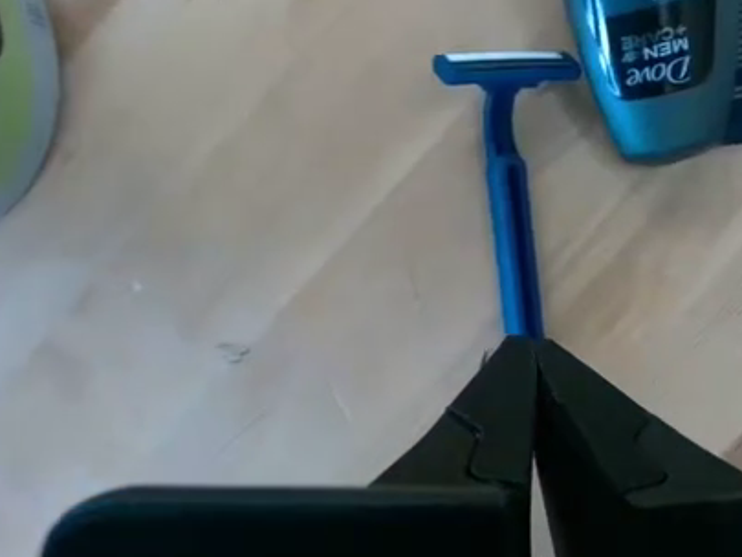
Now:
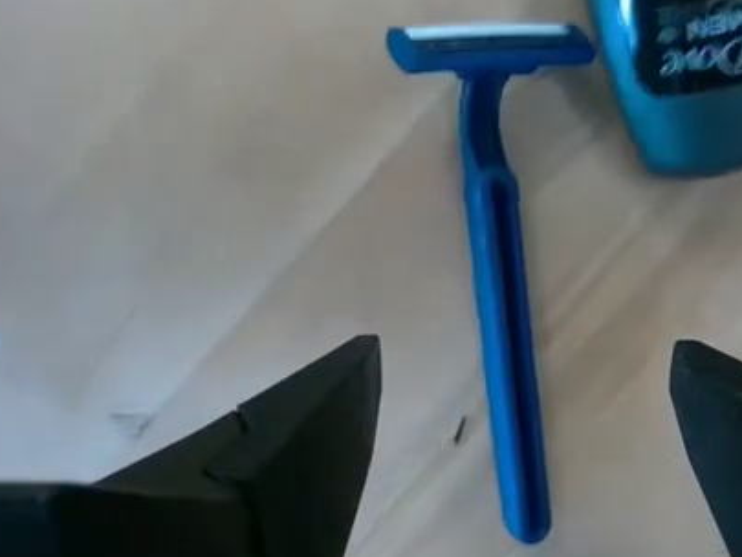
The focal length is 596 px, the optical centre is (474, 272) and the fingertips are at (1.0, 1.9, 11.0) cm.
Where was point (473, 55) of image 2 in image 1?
[494, 73]
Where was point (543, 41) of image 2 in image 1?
[544, 62]
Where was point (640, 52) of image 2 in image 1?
[612, 69]
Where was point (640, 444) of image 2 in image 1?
[625, 374]
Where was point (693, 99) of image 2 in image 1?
[651, 101]
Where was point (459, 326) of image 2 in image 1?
[480, 281]
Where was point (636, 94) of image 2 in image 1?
[611, 99]
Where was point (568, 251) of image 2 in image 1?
[564, 222]
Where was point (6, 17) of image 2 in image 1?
[164, 53]
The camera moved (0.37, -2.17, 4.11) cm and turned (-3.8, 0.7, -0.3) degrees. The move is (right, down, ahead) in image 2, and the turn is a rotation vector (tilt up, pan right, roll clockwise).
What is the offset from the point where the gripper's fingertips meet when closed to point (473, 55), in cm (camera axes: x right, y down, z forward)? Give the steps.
Match in image 1: (494, 73)
Lens distortion: small
With the camera's turn undone = (494, 73) rotated by (3.8, -0.7, 0.3) degrees = (488, 28)
Shift in y = 28 - 55 = -27 px
Pixels from centre = 28 - 272 = -244 px
Depth = (focal length · move down - pixels from centre · move ahead) / shift = (596 · (-2.17) - (-244) · 4.11) / (-27) = (-1293.32 - (-1002.84)) / (-27) = -290.48 / (-27) = 10.8 cm
Right of the camera = (x - centre x) · depth / focal length = (473 - 474) · 10.8 / 596 = 0.0 cm
Down from the camera = (y - centre y) · depth / focal length = (55 - 272) · 10.8 / 596 = -3.9 cm
Offset = (right, down, depth) - fingertips = (0.0, -3.9, 10.8) - (1.0, 1.9, 11.0) = (-1.0, -5.8, -0.2) cm
Is that point where the fingertips would close? no
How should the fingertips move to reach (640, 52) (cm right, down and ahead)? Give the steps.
Match in image 1: (612, 69)
Lens distortion: small
With the camera's turn undone = (612, 69) rotated by (3.8, -0.7, 0.3) degrees = (609, 25)
Shift in x = 609 - 640 = -31 px
Pixels from centre = 609 - 474 = 135 px
Depth = (focal length · move right - pixels from centre · move ahead) / shift = (596 · 0.37 - 135 · 4.11) / (-31) = (220.52 - 554.85) / (-31) = -334.33 / (-31) = 10.8 cm
Right of the camera = (x - centre x) · depth / focal length = (640 - 474) · 10.8 / 596 = 3.0 cm
Down from the camera = (y - centre y) · depth / focal length = (52 - 272) · 10.8 / 596 = -4.0 cm
Offset = (right, down, depth) - fingertips = (3.0, -4.0, 10.8) - (1.0, 1.9, 11.0) = (2.0, -5.9, -0.2) cm
Is that point where the fingertips would close? no
